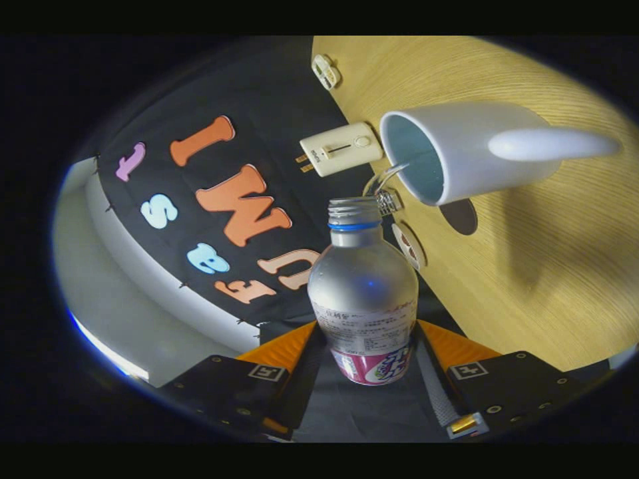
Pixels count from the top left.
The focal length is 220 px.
Estimate the distance between the camera and the spot at pixel (285, 215).
94.2 cm, roughly.
From the camera's point of view, which is nearer: the spot at pixel (335, 299) or the spot at pixel (181, 247)?
That would be the spot at pixel (335, 299).
The spot at pixel (249, 181) nearer to the lens than the spot at pixel (295, 258)? (yes/no)
yes
Tell me the distance from the viewpoint to the spot at pixel (344, 135).
Roughly 40.4 cm.
I need to know: is the spot at pixel (238, 297) over 300 cm from the camera? (yes/no)
no
Kindly provide the distance between the spot at pixel (335, 299) and the spot at pixel (238, 297).
Approximately 137.5 cm.
